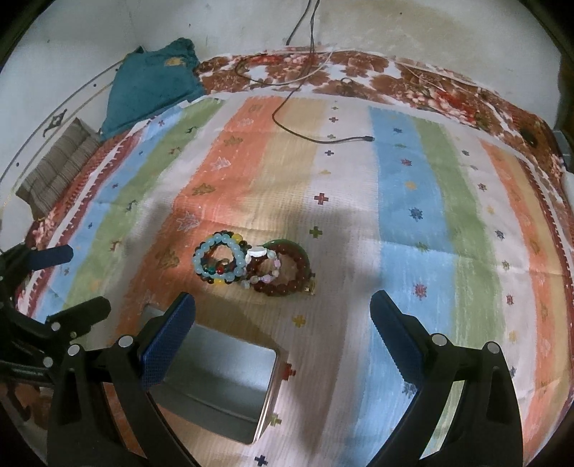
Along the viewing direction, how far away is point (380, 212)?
It's about 0.288 meters away.

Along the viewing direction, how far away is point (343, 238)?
It's about 0.271 meters away.

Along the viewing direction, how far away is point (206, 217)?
It's about 0.312 meters away.

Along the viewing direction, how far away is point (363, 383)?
It's about 0.180 meters away.

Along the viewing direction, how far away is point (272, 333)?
It's about 0.224 meters away.

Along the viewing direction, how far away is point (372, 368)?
It's about 0.188 meters away.

